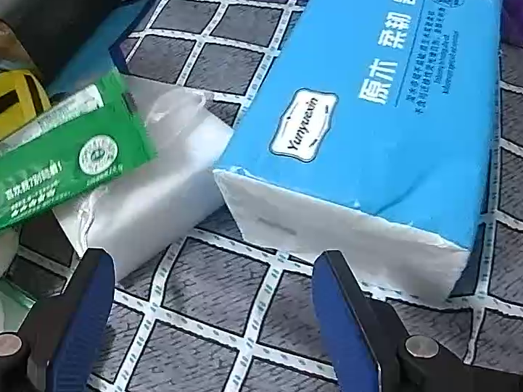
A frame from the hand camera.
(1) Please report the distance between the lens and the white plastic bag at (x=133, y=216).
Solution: I'd say 16.7 cm.
